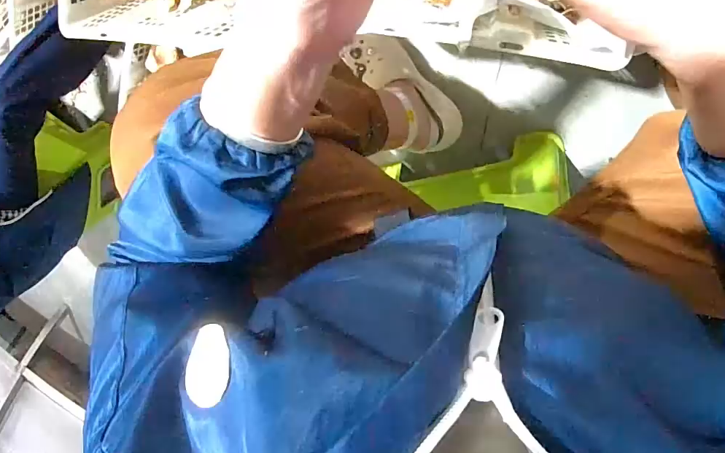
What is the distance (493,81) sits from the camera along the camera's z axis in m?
0.71

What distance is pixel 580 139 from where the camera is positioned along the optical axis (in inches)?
28.60

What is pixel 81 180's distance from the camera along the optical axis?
37.27 inches

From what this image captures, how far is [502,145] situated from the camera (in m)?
0.77

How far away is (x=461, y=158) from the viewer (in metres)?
0.82

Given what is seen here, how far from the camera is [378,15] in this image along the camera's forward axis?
16.89 inches

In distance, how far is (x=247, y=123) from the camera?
235 mm
